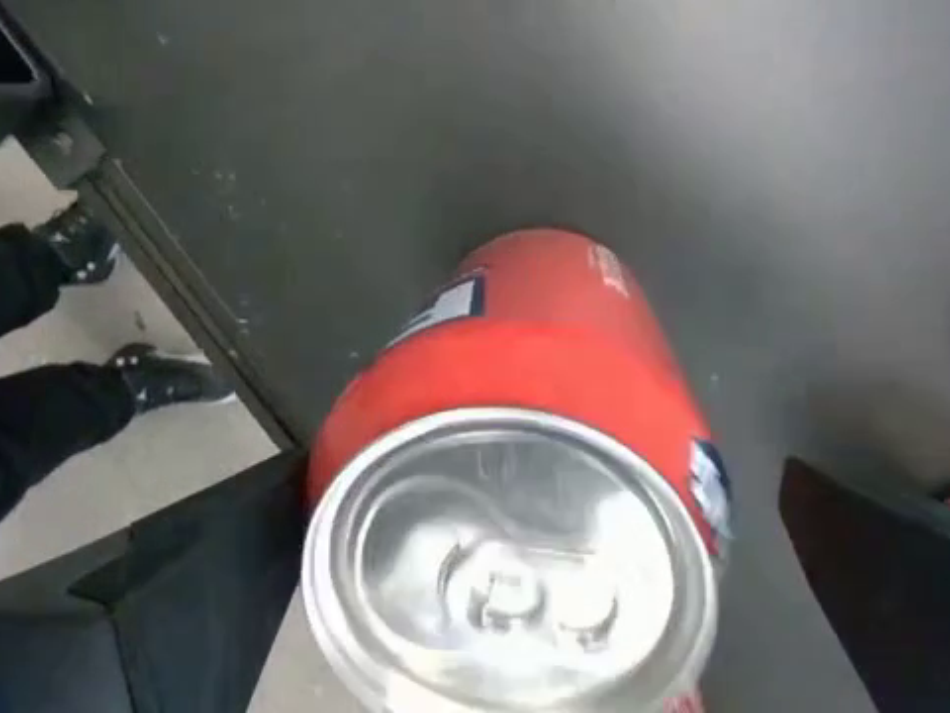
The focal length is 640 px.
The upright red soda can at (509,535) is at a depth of 0.085 metres.
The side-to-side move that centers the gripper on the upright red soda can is 0.008 metres left.
